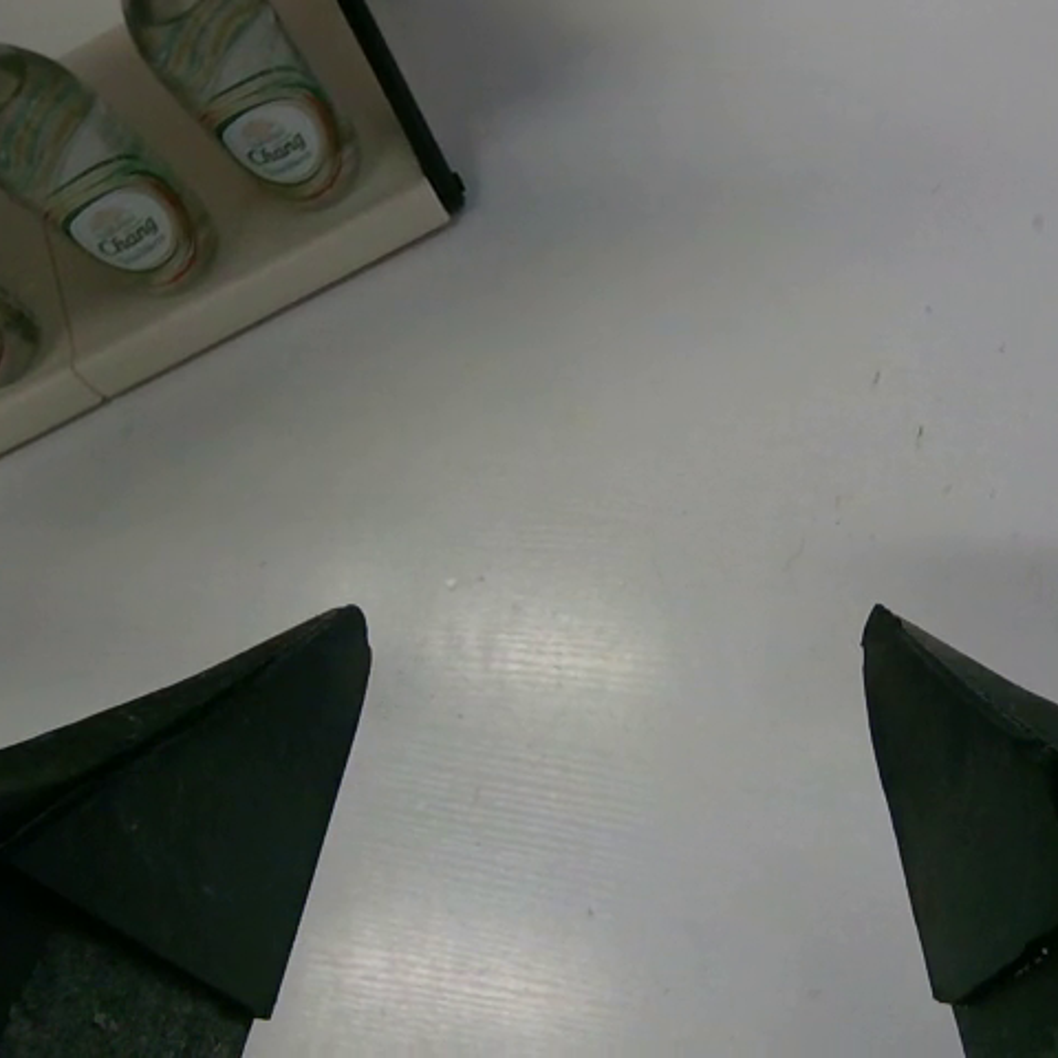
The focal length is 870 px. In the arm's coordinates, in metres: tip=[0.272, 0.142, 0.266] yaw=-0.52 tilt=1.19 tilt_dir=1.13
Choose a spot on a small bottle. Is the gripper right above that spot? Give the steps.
Small bottle: pixel (29, 122)
Where the gripper would land: (747, 738)
Gap right in the picture ≈ -0.302 m
Gap up in the picture ≈ 0.264 m
Picture right, in the arm's axes = (cos(yaw), sin(yaw)) = (cos(-0.52), sin(-0.52)) = (0.868, -0.497)
Picture up, in the arm's axes = (-sin(yaw), cos(yaw)) = (0.497, 0.868)
Move = gap right × picture right + gap up × picture up = -0.302 × (0.868, -0.497) + 0.264 × (0.497, 0.868) = (-0.131, 0.379) m
Target = tip + move = (0.272, 0.142) + (-0.131, 0.379) = (0.141, 0.521) m
Distance to move = √((-0.131)² + 0.379²) = 0.401 m
Lined up (within 0.02 m)? 0.401 ≥ 0.02, so no
